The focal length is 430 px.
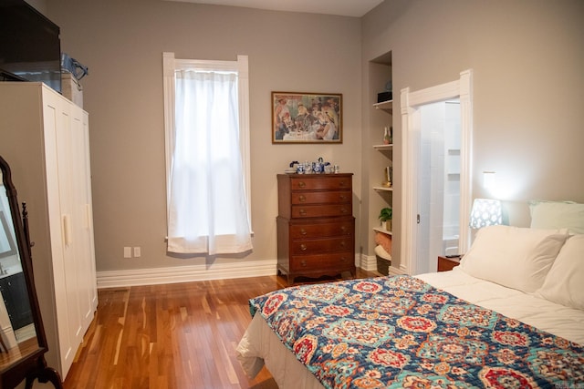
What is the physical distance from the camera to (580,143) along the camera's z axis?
8.64 ft

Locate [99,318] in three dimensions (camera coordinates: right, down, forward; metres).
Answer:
(-1.72, 1.10, 3.81)

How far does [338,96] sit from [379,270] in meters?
2.22

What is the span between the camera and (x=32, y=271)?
2.35 m

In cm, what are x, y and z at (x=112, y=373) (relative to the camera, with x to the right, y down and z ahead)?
(-118, 117, 282)

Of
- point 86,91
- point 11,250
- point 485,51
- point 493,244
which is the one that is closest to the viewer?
point 11,250

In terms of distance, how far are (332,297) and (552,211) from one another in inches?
58.9

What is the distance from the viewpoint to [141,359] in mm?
3006

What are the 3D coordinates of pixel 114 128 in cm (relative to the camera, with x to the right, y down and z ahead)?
(-193, -71, 466)

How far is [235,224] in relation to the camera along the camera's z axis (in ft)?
16.4

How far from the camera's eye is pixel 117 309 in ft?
13.3

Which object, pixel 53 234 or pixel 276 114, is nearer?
pixel 53 234

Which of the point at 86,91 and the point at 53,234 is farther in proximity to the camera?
the point at 86,91

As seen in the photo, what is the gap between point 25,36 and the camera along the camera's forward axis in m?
2.73

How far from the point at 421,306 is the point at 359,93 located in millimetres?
3758

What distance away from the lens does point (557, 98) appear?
2.77 m

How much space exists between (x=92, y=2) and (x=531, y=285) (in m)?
4.78

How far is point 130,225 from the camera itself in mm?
4773

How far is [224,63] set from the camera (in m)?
4.90

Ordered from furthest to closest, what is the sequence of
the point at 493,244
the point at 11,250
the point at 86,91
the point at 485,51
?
the point at 86,91, the point at 485,51, the point at 493,244, the point at 11,250

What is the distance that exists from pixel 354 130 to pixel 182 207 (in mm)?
2331

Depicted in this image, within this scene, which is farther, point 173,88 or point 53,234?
point 173,88

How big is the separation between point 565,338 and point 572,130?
1447mm
